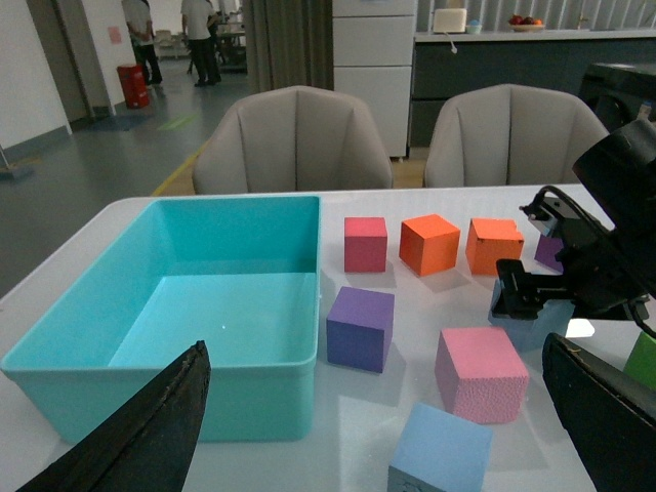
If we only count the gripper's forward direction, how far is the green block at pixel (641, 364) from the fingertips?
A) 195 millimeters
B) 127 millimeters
A
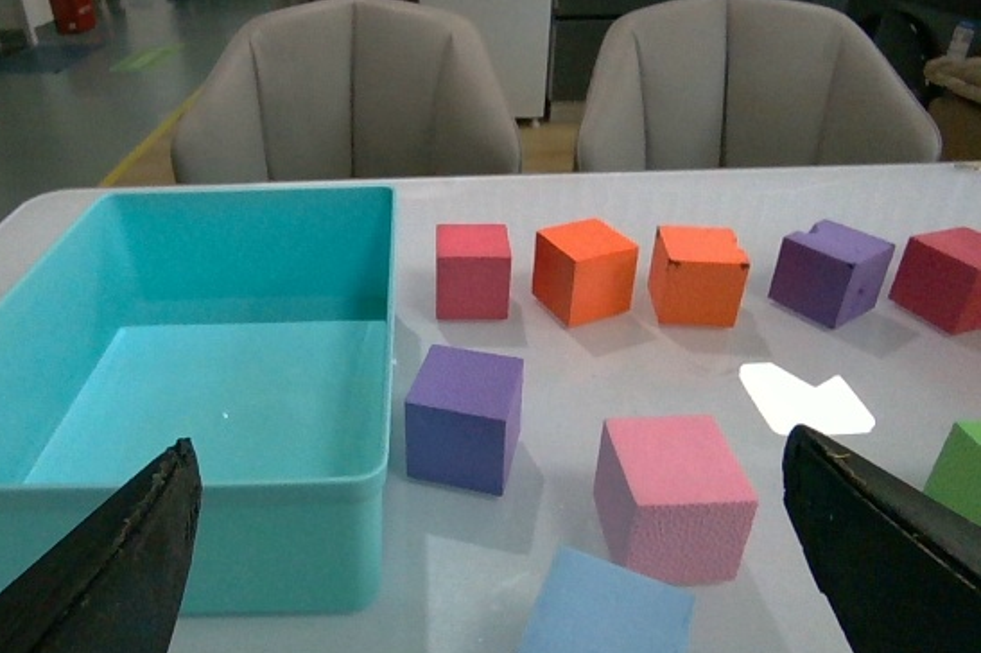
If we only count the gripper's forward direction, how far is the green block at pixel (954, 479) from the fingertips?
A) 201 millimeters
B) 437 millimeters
A
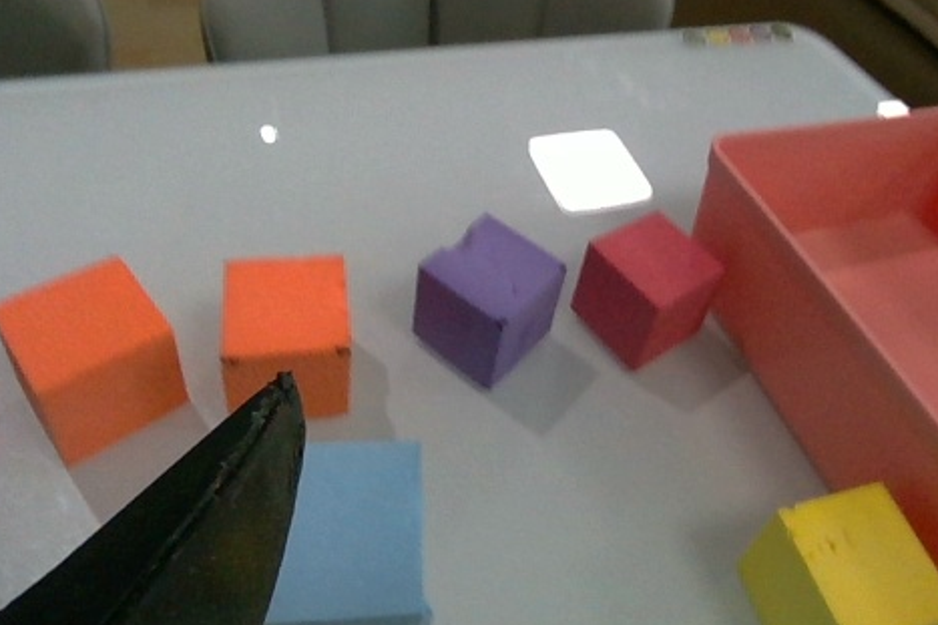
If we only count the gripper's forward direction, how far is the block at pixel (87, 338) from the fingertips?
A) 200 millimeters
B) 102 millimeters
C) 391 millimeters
A
